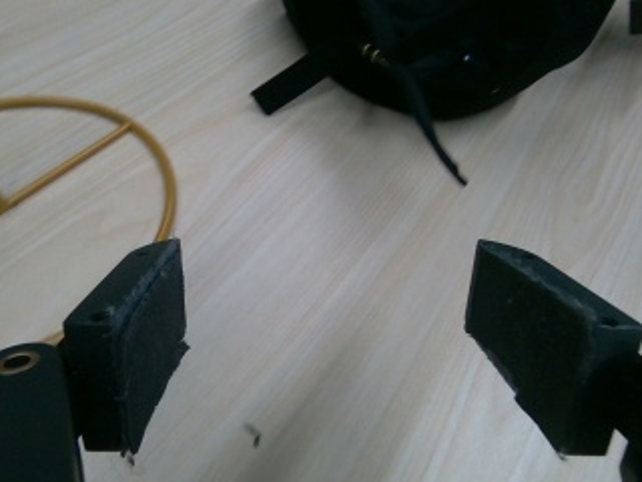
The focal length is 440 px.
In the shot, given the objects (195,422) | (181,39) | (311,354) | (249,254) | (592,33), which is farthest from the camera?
(181,39)

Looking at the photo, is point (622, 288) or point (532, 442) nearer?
point (532, 442)

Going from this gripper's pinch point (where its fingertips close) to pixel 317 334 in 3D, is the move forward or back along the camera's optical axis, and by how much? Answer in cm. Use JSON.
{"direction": "forward", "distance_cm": 6.5}

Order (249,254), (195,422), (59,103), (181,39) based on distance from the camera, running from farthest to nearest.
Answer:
1. (181,39)
2. (59,103)
3. (249,254)
4. (195,422)

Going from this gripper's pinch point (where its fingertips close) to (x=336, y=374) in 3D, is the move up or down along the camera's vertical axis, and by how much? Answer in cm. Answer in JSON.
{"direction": "down", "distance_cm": 4.4}

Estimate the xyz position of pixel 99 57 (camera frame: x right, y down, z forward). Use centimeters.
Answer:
(-14.1, -11.7, 26.5)

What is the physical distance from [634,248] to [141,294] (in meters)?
0.244

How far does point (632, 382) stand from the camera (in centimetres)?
6.9

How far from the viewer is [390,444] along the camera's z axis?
15.8 cm

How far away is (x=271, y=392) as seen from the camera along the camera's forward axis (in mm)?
162

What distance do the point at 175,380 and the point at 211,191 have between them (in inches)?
3.71

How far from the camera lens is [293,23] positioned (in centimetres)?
28.8

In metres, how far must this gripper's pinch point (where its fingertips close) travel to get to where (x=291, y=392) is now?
0.071

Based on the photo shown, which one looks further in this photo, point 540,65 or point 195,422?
point 540,65

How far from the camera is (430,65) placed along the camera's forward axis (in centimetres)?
25.4

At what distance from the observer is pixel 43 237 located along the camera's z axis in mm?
186

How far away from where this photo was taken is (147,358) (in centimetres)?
7.5

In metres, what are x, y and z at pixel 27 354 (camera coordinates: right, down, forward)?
(-0.045, 0.017, 0.063)

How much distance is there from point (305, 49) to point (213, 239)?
0.167 meters

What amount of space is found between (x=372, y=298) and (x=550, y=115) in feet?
0.613

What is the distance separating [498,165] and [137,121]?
20.4 cm

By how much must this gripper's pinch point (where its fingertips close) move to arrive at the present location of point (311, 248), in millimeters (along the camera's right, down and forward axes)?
(-6, -4, 89)

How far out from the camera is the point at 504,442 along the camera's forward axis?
165 millimetres

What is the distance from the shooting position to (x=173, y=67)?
0.879 feet

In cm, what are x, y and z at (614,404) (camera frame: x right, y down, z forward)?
(4.6, 2.6, 7.2)

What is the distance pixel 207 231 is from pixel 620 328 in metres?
0.165

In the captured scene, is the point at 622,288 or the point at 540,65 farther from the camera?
the point at 540,65
